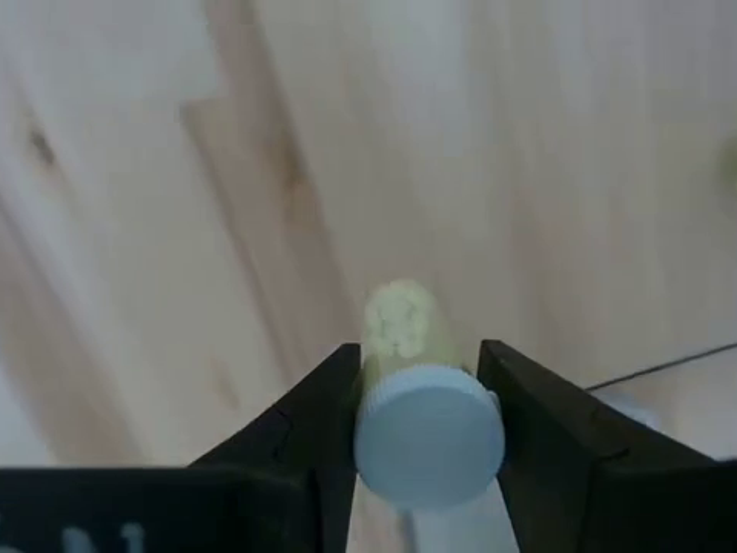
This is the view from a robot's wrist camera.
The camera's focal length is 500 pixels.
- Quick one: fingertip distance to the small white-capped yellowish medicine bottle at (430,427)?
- 2.8 cm
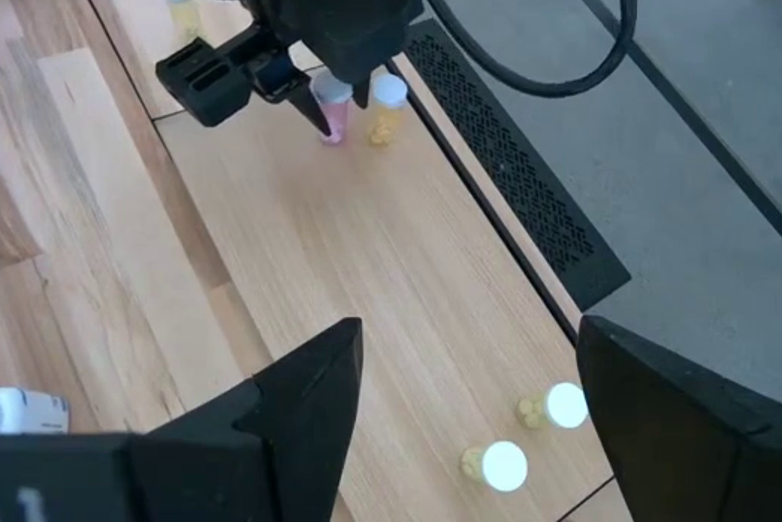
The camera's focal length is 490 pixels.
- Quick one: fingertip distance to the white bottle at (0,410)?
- 30.7 cm
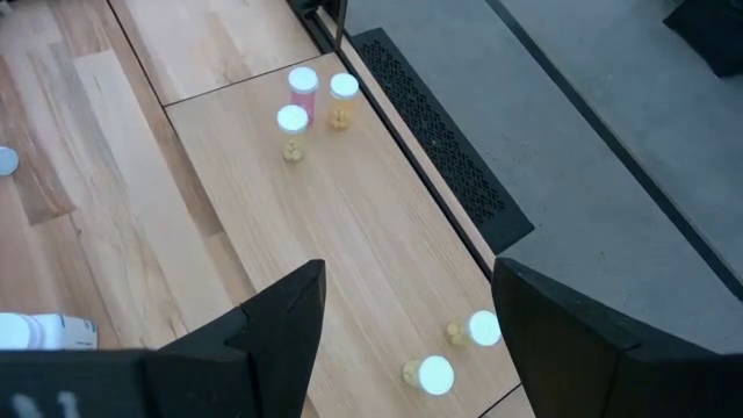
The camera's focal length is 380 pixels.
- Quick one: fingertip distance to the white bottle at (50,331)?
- 30.8 cm
